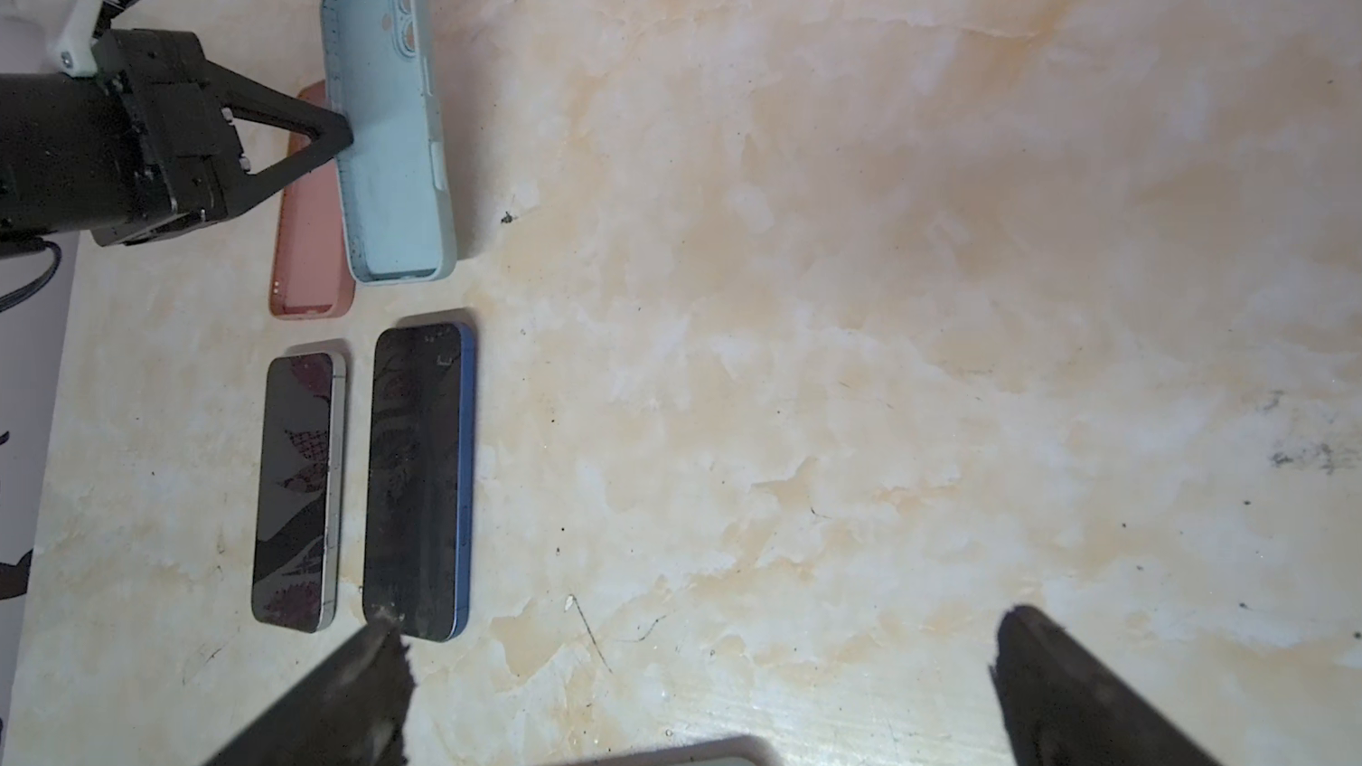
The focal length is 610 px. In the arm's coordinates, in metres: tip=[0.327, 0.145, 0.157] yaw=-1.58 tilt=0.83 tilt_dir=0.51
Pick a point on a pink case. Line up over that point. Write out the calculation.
Pink case: at (312, 272)
Where the gripper would land: (882, 531)
Offset right in the picture ≈ -0.347 m
Offset up in the picture ≈ 0.132 m
Picture right, in the arm's axes = (cos(yaw), sin(yaw)) = (cos(-1.58), sin(-1.58)) = (-0.009, -1.000)
Picture up, in the arm's axes = (-sin(yaw), cos(yaw)) = (1.000, -0.009)
Move = offset right · picture right + offset up · picture up = -0.347 · (-0.009, -1.000) + 0.132 · (1.000, -0.009) = (0.135, 0.346) m
Target = tip + move = (0.327, 0.145) + (0.135, 0.346) = (0.462, 0.491) m
Length of the move = √(0.135² + 0.346²) = 0.371 m
Lined up already (within 0.02 m)? 0.371 ≥ 0.02, so no
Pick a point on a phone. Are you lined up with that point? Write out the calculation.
Phone: at (427, 359)
Where the gripper would land: (882, 531)
Offset right in the picture ≈ -0.228 m
Offset up in the picture ≈ 0.071 m
Picture right, in the arm's axes = (cos(yaw), sin(yaw)) = (cos(-1.58), sin(-1.58)) = (-0.009, -1.000)
Picture up, in the arm's axes = (-sin(yaw), cos(yaw)) = (1.000, -0.009)
Move = offset right · picture right + offset up · picture up = -0.228 · (-0.009, -1.000) + 0.071 · (1.000, -0.009) = (0.073, 0.227) m
Target = tip + move = (0.327, 0.145) + (0.073, 0.227) = (0.400, 0.372) m
Length of the move = √(0.073² + 0.227²) = 0.238 m
Lined up (within 0.02 m)? 0.238 ≥ 0.02, so no
